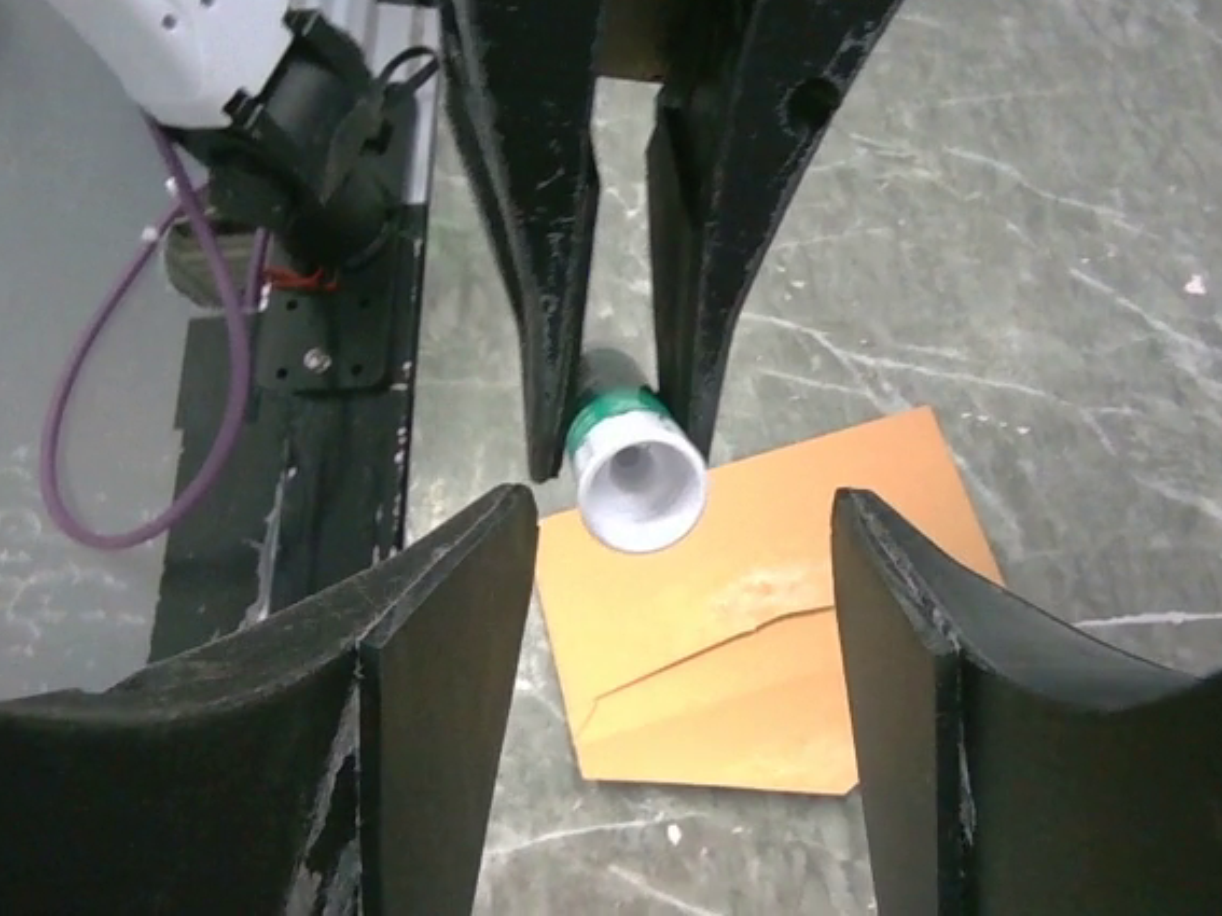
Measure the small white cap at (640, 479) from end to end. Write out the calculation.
Real size ≈ 2.2 cm
Edge pixels: (632, 410), (650, 551)
Apparent size = √((650 - 632)² + (551 - 410)²) = 142 px
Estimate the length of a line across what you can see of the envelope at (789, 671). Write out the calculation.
Real size ≈ 16.2 cm
Edge pixels: (728, 466), (826, 794)
Apparent size = √((826 - 728)² + (794 - 466)²) = 342 px
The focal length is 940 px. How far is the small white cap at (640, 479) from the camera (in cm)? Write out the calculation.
Distance from the camera = focal length × real size / apparent size = 940 × 2.2 / 142 = 14.6 cm
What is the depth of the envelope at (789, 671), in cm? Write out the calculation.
Distance from the camera = focal length × real size / apparent size = 940 × 16.2 / 342 = 44.5 cm
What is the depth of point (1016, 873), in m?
0.06
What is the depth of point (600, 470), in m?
0.14
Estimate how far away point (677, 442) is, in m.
0.14
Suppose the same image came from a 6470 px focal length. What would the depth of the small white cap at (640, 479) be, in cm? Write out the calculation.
Distance from the camera = focal length × real size / apparent size = 6470 × 2.2 / 142 = 100.2 cm
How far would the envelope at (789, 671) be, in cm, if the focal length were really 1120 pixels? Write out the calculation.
Distance from the camera = focal length × real size / apparent size = 1120 × 16.2 / 342 = 53.1 cm
